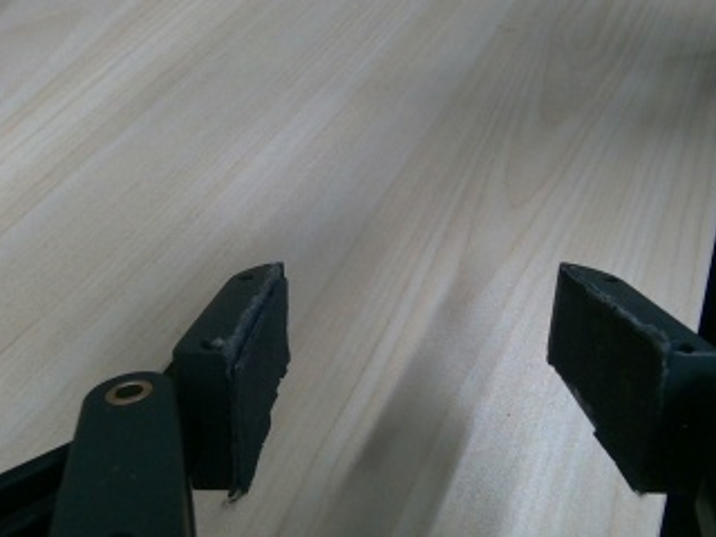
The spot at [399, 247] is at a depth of 149 millimetres.
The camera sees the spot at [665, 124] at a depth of 186 millimetres.
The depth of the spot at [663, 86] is 197 millimetres.
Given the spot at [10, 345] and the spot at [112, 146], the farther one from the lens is the spot at [112, 146].
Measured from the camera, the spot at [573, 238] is 158 millimetres away.
